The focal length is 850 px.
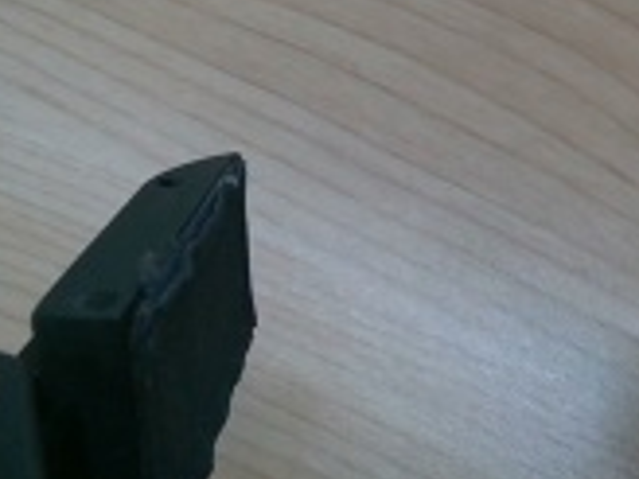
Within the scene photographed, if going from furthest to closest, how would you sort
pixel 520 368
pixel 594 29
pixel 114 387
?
pixel 594 29 > pixel 520 368 > pixel 114 387

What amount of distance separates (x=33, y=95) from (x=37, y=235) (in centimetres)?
2.8

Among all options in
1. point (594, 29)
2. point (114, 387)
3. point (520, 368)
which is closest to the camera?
point (114, 387)

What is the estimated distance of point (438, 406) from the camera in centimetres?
12.7

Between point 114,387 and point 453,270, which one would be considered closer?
point 114,387

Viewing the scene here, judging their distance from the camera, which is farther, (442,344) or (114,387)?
(442,344)

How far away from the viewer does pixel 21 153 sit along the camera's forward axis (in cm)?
15.2

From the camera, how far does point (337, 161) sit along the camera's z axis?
0.145 m

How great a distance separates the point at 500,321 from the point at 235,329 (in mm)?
53

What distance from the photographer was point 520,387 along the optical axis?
0.126 meters

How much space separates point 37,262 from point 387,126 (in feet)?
0.201

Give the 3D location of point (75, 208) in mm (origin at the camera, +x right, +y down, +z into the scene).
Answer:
(-40, -6, 147)

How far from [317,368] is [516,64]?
0.065m

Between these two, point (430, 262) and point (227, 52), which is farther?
point (227, 52)

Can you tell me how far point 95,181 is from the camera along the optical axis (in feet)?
0.488

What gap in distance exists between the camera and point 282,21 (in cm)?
15.8

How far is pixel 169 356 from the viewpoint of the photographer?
74mm

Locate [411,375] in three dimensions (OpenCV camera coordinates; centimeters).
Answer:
(1.4, 2.0, 12.9)

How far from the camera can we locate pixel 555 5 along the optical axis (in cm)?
15.3

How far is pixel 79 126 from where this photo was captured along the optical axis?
15.4 cm

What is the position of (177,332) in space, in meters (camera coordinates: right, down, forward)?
(-0.012, 0.008, 0.076)

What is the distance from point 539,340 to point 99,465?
77 mm

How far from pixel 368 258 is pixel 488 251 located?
19 mm
